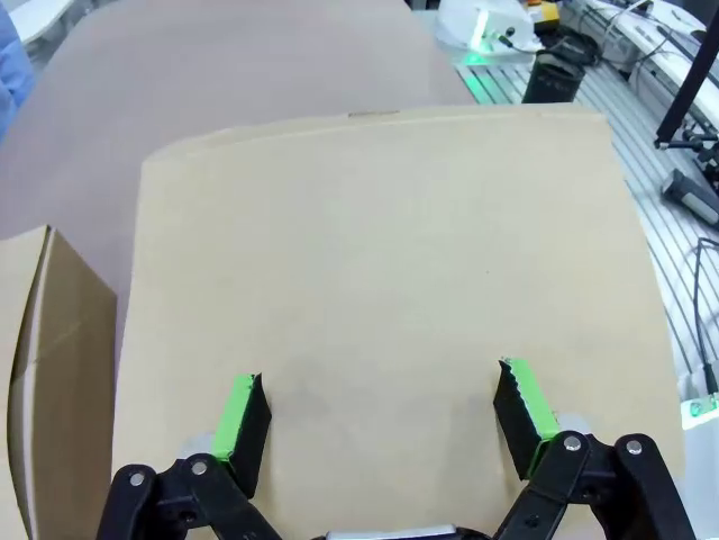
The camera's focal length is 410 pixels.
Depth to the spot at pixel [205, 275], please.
~16.0 centimeters
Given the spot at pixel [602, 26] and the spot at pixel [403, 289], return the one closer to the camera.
the spot at pixel [403, 289]
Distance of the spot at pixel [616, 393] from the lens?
~12.8 centimeters
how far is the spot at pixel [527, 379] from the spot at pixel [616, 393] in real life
~4.7 centimeters
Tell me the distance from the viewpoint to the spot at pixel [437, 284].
~15.0 centimeters
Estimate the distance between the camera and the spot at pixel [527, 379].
~11.7 centimeters
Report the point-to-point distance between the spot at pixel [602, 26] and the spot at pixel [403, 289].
~91.4 centimeters
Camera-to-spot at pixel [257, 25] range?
~46.8 centimeters
